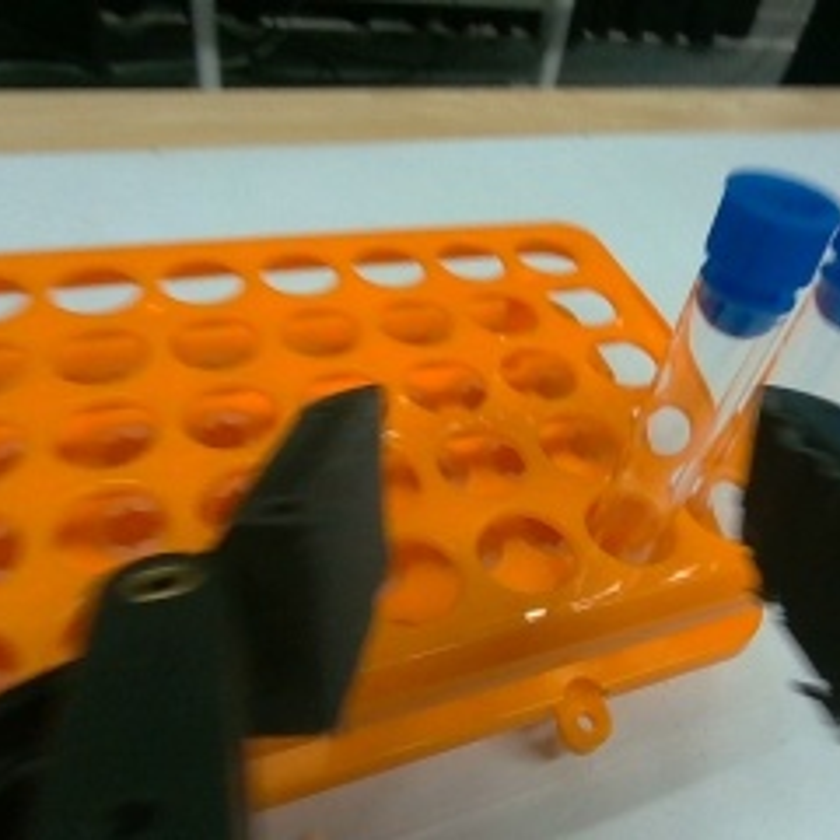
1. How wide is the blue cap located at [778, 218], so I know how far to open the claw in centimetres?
about 1.4 cm
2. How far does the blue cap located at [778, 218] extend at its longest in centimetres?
about 2.2 cm
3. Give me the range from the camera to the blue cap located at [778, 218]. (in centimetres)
about 9.7 cm
